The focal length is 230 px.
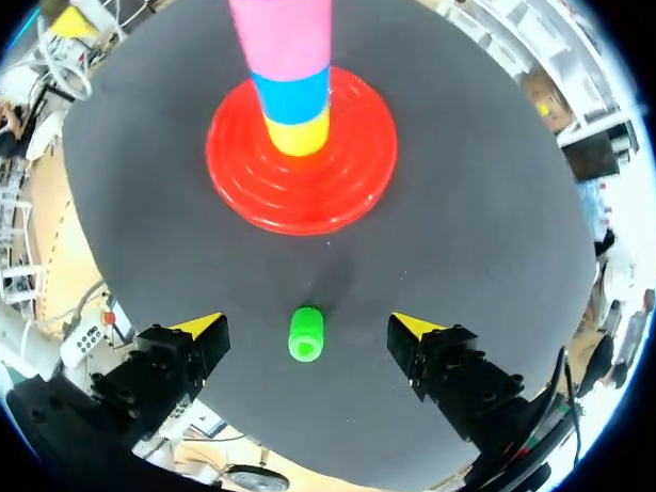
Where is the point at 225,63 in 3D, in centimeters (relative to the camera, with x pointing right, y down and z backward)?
(-11.6, -21.1, -17.6)

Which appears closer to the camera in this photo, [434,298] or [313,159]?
[313,159]

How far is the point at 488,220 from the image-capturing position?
0.191 m

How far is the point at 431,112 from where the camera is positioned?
0.610 ft

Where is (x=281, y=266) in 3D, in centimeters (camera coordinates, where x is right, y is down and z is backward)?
(-3.9, 1.7, -18.5)

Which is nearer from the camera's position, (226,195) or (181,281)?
(226,195)

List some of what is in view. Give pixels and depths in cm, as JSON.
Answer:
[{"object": "green cylinder", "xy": [306, 334], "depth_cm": 13.8}]

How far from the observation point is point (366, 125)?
0.166 meters

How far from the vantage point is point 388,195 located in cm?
18.9

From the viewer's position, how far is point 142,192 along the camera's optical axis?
180 mm

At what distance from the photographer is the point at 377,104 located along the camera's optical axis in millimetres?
163

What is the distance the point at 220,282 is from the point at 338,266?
10.6 cm

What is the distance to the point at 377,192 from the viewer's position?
0.172 metres

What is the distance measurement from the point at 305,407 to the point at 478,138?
0.344 m

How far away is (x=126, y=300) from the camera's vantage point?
18.5cm

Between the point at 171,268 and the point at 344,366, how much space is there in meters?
0.193

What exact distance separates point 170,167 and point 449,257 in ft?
0.959

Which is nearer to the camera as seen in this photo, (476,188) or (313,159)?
(313,159)
